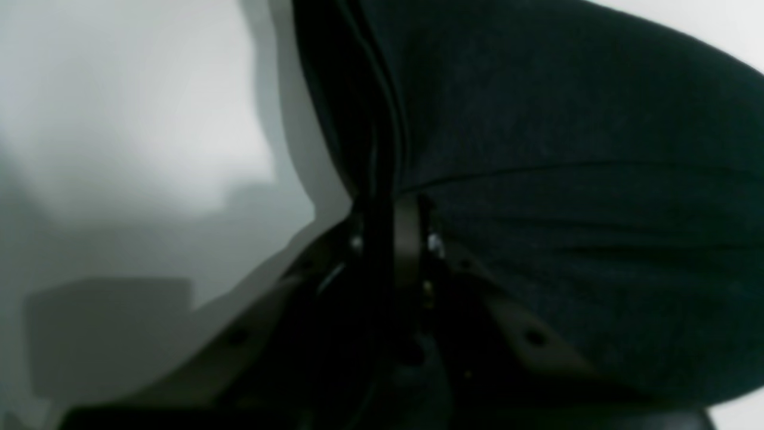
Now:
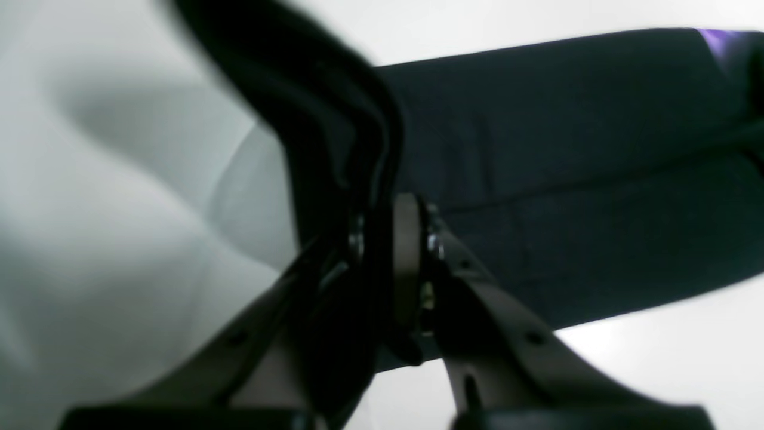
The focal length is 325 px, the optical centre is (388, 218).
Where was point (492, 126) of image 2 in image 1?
[735, 149]
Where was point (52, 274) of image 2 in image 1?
[80, 172]
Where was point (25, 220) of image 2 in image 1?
[43, 67]
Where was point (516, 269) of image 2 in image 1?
[715, 334]
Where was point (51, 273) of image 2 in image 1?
[77, 170]
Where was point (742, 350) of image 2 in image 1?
out of view
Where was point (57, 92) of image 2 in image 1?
out of view
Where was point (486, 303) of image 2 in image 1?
on the gripper
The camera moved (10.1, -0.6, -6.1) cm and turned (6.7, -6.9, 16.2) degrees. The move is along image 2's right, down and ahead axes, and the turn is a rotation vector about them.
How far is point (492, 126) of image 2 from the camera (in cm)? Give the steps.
In image 1: (735, 149)
Lens distortion: too large to triangulate
Depth: about 19.1 cm
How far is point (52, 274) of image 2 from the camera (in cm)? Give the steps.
In image 1: (80, 172)
Lens distortion: small
Corrected for the turn = (80, 172) rotated by (-6.7, 6.9, -16.2) degrees = (150, 287)
Shift in x = 150 - 52 = 98 px
Pixels from centre = 150 - 388 = -238 px
Depth = (focal length * move right - pixels from centre * move ahead) / shift = (325 * 10.1 - (-238) * (-6.1)) / 98 = (3282.5 - 1451.8) / 98 = 1830.7 / 98 = 18.7 cm
